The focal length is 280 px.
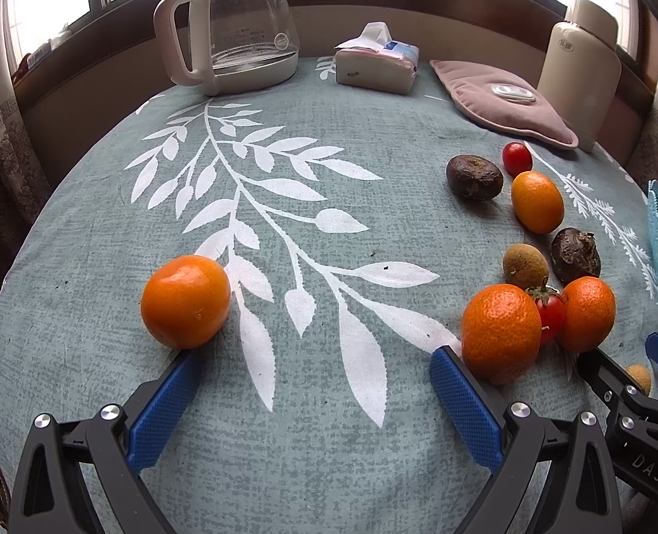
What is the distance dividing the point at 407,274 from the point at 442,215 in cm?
5.3

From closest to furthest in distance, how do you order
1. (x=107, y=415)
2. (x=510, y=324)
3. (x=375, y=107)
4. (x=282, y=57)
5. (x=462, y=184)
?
(x=107, y=415) < (x=510, y=324) < (x=462, y=184) < (x=375, y=107) < (x=282, y=57)

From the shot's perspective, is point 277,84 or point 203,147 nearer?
point 203,147

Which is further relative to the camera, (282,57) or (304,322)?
(282,57)

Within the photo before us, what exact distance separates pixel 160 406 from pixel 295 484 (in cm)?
5.4

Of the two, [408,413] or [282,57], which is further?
[282,57]

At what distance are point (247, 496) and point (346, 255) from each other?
11.7 cm

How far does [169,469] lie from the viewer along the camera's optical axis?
0.251ft

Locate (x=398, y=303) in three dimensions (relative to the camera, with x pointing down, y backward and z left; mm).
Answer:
(17, -127, -32)

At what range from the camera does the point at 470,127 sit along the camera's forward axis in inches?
8.93

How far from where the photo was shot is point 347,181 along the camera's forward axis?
0.576 feet

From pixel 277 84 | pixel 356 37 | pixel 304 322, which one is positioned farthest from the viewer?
pixel 356 37

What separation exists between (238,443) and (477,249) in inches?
6.01

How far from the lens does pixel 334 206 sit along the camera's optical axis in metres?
0.162

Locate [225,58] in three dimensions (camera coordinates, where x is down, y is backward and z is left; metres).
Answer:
(-0.270, -0.275, 0.128)

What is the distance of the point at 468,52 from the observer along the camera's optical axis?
0.389 metres

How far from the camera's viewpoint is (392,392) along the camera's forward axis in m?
0.103

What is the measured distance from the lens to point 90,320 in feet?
0.368

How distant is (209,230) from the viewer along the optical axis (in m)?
0.150

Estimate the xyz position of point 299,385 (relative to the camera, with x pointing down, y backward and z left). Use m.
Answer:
(0.046, -0.104, 0.011)

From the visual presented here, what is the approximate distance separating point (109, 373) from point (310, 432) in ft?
0.321

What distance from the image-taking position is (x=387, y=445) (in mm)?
89
